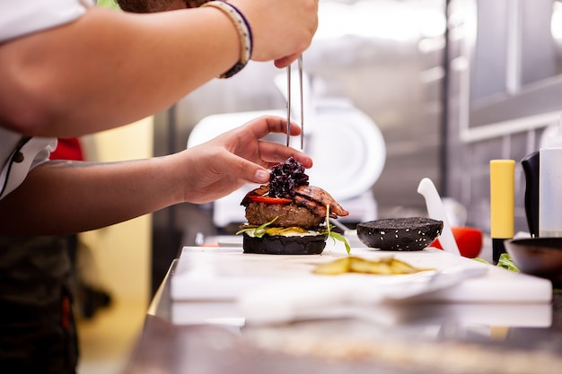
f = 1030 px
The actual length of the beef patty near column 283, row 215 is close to 0.1 m.
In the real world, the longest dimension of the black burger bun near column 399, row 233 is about 0.1 m.
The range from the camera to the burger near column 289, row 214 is 1.3 m.
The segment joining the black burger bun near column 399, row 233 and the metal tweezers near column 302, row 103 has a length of 0.2 m.
